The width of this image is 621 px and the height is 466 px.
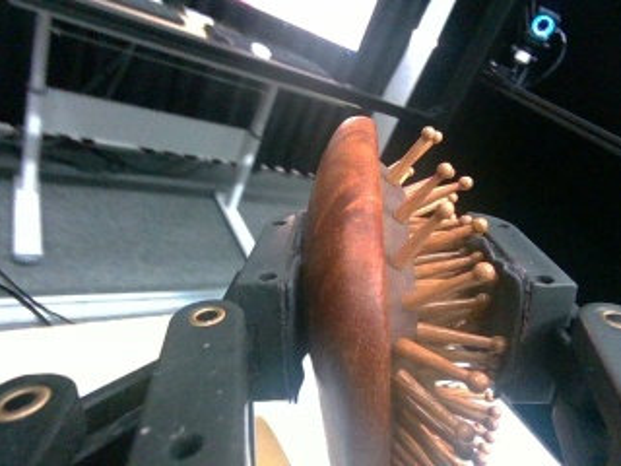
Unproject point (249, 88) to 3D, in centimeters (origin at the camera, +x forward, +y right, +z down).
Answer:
(169.4, -23.8, -57.3)

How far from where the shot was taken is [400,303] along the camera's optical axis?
8.6cm

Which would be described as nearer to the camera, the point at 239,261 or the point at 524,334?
the point at 524,334

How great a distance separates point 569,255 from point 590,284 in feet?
0.303

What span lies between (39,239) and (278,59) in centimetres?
91.9

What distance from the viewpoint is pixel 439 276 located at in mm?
93

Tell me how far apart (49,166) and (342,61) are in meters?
1.343

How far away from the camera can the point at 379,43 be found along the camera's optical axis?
2.256 m

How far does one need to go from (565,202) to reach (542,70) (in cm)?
44.3

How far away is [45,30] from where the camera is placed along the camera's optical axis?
4.253ft

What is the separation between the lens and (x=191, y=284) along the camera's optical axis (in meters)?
1.488

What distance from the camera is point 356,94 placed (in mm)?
1216

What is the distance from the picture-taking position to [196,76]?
1.641 metres

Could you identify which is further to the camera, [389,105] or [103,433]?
[389,105]

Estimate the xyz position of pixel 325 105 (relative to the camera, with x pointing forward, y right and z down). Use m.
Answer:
(2.282, 0.084, -0.688)

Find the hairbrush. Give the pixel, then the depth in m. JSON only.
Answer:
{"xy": [363, 321], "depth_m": 0.073}

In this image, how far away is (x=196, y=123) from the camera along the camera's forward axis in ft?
5.488

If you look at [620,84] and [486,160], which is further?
[486,160]
